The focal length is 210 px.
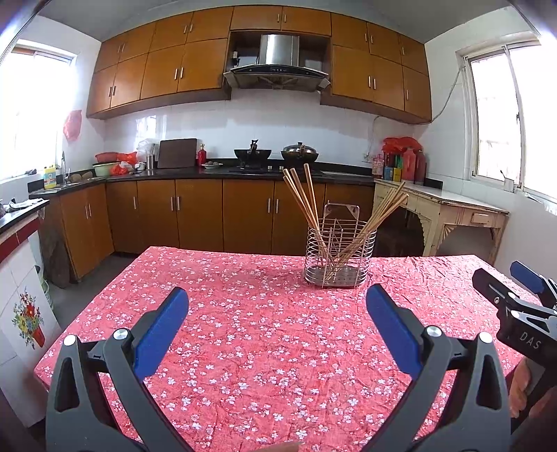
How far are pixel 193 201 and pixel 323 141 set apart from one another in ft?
4.333

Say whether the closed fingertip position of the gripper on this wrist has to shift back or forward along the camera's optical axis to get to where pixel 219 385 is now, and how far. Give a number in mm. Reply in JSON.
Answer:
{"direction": "forward", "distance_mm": 73}

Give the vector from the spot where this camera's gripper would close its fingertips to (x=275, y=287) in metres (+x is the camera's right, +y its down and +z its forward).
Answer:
(-0.004, 0.091, 0.302)

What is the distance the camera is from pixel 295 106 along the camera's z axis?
182.8 centimetres

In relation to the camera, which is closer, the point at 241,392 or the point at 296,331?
the point at 241,392

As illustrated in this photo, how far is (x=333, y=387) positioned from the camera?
20.8 cm

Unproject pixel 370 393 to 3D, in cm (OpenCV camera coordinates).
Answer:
(11.8, 21.2, 19.2)

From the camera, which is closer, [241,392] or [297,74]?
[241,392]

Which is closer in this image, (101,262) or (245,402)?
(245,402)

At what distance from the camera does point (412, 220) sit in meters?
1.569

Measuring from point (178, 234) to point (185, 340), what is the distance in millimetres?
1475

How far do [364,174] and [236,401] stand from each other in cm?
220.9

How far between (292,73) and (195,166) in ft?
3.953

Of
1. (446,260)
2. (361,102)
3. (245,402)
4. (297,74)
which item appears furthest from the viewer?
(361,102)

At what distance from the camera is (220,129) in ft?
6.105

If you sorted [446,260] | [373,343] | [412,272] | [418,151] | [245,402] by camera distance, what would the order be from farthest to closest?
[418,151] > [446,260] > [412,272] > [373,343] > [245,402]

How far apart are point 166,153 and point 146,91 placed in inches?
26.40

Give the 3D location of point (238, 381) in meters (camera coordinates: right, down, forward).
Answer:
(-0.049, 0.194, 0.213)

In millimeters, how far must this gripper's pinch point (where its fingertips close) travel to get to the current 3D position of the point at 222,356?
204

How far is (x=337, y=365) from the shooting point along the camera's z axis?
24.4 cm

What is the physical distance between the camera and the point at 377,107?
162.6cm

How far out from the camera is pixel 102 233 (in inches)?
55.48

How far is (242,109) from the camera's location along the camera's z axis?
1.816 m

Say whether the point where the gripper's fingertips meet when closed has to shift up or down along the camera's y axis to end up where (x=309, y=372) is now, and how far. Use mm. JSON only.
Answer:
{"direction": "down", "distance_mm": 158}

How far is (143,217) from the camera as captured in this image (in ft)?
4.992

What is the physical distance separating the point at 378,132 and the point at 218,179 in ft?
5.476

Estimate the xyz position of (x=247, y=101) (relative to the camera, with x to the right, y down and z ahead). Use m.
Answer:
(-0.289, -1.187, 1.795)
